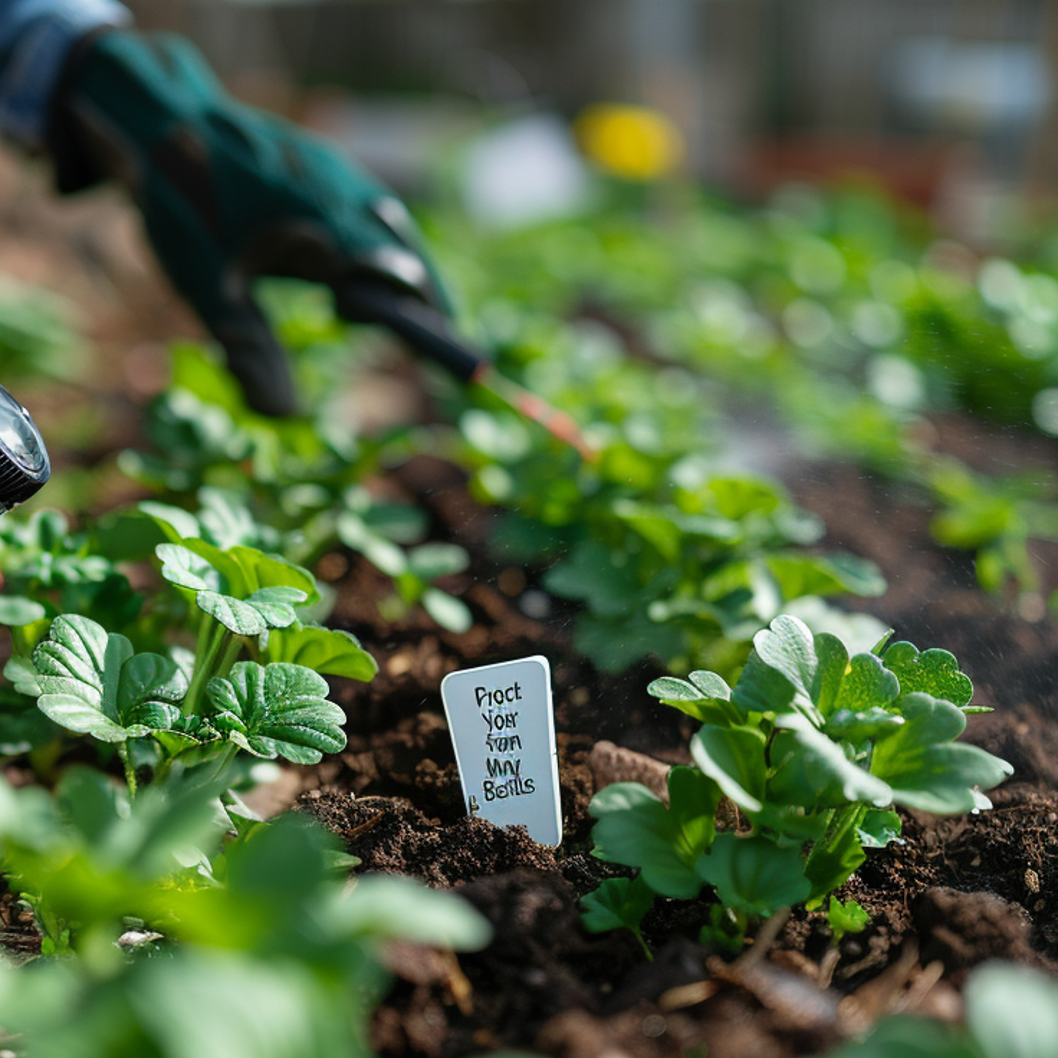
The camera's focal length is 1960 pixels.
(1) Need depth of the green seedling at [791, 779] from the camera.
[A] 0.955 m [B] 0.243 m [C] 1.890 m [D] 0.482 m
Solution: D
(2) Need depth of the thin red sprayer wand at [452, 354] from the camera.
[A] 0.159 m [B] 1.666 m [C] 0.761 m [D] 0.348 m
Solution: C
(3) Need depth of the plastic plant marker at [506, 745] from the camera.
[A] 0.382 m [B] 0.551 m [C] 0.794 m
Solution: B
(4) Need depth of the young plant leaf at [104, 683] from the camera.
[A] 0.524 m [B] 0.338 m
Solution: A
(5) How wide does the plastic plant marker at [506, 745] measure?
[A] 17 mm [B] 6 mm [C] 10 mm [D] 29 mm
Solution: D
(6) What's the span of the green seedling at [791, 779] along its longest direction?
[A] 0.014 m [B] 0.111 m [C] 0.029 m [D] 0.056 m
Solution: B
